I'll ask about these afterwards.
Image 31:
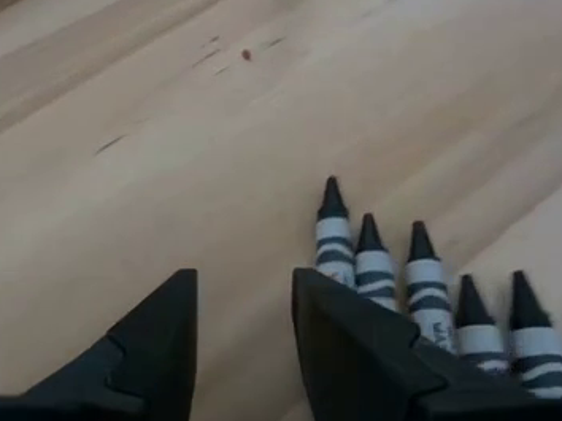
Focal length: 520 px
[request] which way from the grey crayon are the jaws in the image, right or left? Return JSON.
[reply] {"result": "left"}
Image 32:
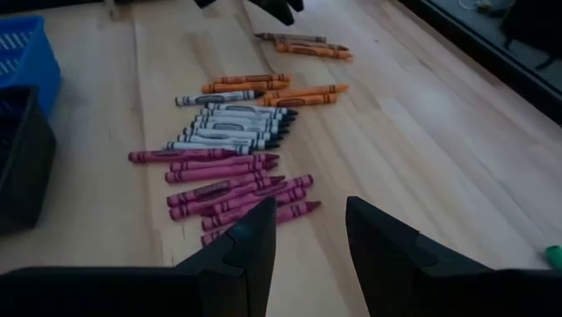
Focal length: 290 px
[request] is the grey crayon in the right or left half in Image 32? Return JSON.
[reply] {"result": "left"}
